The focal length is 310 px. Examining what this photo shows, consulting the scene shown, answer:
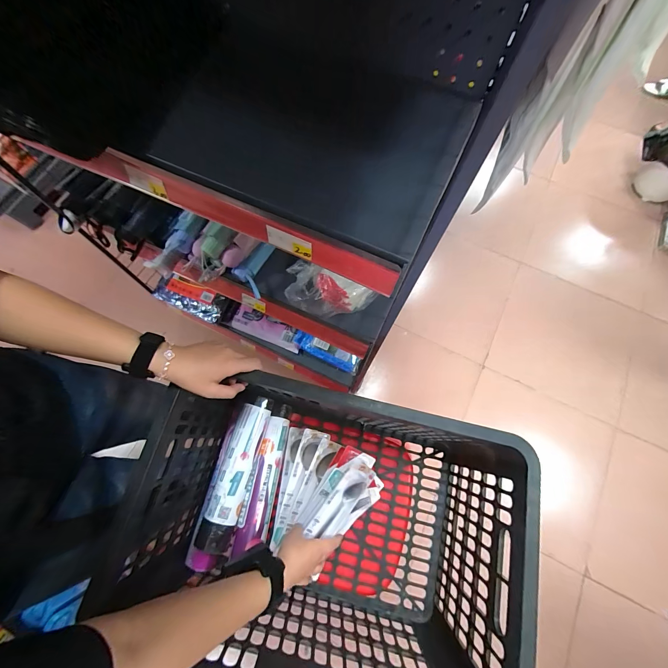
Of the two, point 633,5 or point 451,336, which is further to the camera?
point 451,336

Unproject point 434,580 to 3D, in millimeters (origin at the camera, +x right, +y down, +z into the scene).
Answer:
(181, 445, 553)

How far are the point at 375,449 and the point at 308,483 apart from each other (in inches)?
5.84

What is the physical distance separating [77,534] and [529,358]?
1.356 m

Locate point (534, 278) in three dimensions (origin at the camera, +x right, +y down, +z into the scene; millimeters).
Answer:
(858, -237, 1313)

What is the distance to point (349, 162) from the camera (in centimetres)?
42.9

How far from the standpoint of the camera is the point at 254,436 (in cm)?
54.3

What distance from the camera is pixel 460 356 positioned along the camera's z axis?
1199mm

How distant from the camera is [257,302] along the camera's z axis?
0.690m

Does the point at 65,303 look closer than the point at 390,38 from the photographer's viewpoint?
Yes

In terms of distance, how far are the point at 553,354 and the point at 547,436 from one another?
1.026 feet

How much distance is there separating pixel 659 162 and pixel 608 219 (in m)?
0.264

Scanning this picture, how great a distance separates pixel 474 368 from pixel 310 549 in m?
0.949

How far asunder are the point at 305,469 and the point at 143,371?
353 mm

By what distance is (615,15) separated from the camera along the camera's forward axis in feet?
0.427

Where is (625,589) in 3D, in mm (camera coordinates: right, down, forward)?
(917, 803, 962)

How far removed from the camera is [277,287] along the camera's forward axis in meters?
0.700

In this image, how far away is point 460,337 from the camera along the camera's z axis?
124.4 centimetres

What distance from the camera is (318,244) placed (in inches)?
13.75

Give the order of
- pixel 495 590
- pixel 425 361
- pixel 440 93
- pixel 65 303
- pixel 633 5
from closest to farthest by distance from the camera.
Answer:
pixel 633 5 < pixel 65 303 < pixel 495 590 < pixel 440 93 < pixel 425 361

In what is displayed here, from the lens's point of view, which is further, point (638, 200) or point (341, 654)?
point (638, 200)

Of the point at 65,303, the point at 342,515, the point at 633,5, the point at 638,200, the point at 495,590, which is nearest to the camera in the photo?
the point at 633,5

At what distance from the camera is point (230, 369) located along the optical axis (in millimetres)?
405
